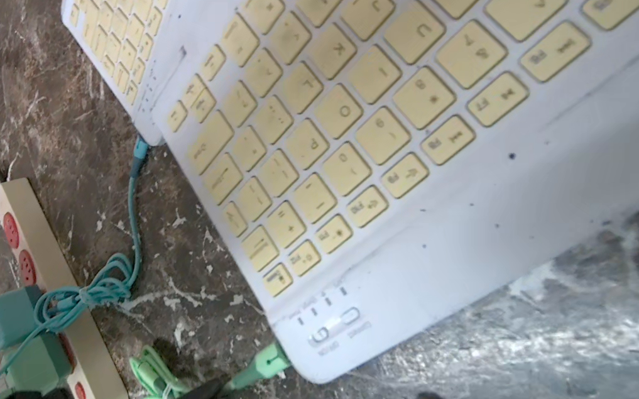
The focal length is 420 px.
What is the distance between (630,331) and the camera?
0.519ft

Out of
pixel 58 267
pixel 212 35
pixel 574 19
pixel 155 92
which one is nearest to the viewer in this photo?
pixel 574 19

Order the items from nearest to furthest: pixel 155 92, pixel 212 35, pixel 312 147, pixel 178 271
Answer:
pixel 312 147 → pixel 212 35 → pixel 155 92 → pixel 178 271

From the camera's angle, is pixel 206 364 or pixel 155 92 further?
pixel 206 364

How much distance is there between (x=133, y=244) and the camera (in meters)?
0.30

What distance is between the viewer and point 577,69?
0.14 m

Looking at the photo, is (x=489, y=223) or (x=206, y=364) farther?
(x=206, y=364)

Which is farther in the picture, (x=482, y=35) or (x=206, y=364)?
(x=206, y=364)

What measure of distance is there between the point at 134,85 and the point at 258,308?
0.504 ft

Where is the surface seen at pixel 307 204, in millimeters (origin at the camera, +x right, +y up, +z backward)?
(-7, -2, -181)

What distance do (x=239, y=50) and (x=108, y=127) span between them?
157mm

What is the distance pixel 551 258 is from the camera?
0.502 ft

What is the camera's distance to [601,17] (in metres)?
0.14

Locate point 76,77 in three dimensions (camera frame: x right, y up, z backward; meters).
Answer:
(-0.196, 0.093, -0.301)

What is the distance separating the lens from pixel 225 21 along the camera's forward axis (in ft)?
0.63

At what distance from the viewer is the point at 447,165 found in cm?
15.8

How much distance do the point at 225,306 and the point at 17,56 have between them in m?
0.33

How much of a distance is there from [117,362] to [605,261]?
0.35m

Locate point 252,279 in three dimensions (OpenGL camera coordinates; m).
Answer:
(-0.033, -0.035, -0.197)

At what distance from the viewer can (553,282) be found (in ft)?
0.54

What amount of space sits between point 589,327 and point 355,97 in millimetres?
101

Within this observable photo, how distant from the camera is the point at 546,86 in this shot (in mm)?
144
